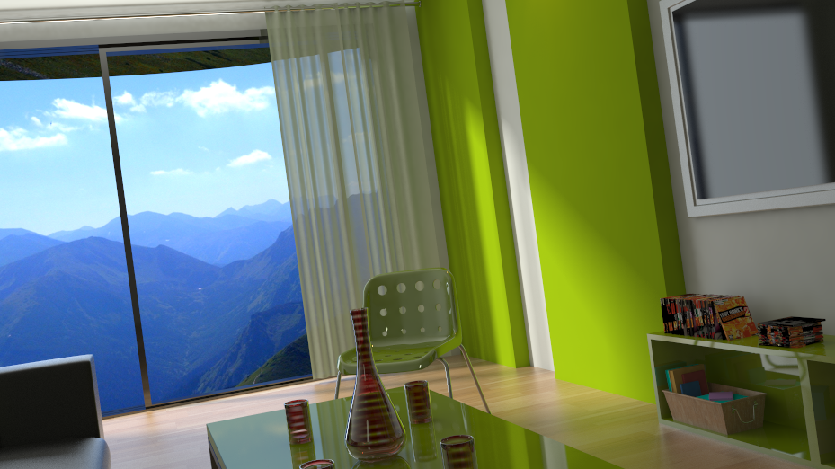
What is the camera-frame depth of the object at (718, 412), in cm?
317.2
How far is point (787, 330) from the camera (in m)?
2.726
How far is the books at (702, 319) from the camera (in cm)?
315.6
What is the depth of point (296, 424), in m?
2.383
